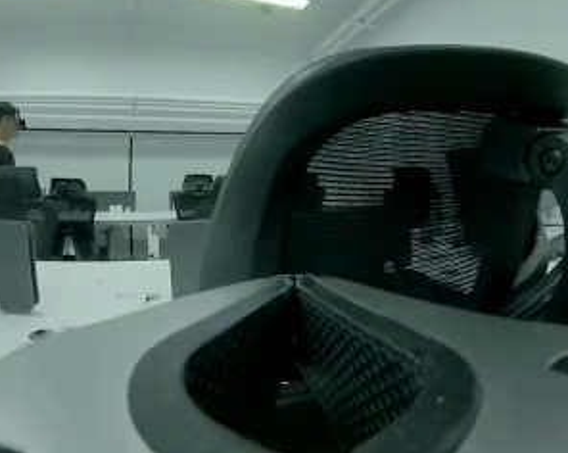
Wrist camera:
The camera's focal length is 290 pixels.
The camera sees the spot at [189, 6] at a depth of 2.9 m.
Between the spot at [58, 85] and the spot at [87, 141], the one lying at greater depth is the spot at [87, 141].
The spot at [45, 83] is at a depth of 2.8 m.
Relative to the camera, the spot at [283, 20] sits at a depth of 3.3 m.
